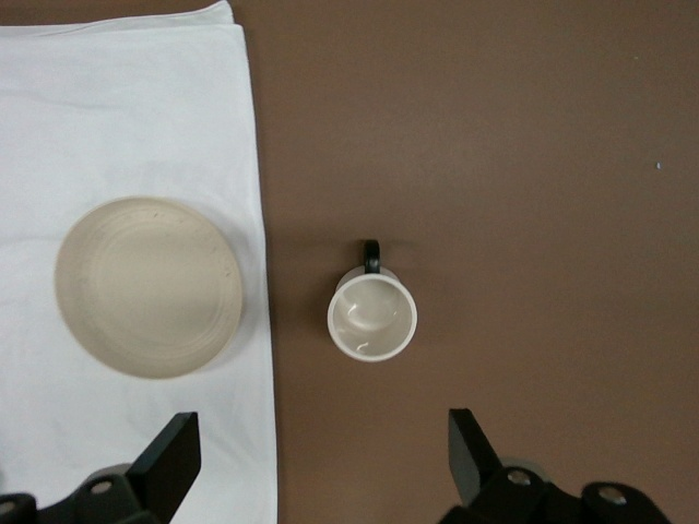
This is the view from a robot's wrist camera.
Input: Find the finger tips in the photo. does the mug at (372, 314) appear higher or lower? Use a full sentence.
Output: The mug at (372, 314) is higher in the photo.
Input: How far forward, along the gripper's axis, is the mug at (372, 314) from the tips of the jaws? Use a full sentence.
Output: The along-axis distance from the fingertips to the mug at (372, 314) works out to 0.361 m.
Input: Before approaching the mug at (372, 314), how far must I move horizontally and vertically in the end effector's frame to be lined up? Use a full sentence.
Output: To line the gripper up with the mug at (372, 314) in its own frame, it should move 0.040 m right and 0.046 m down.
